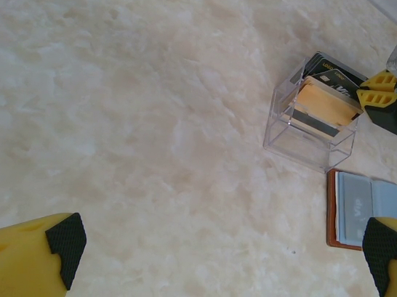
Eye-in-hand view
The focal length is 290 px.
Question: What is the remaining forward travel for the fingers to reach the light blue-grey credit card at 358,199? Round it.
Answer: 24 centimeters

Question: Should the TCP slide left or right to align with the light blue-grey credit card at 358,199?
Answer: Right

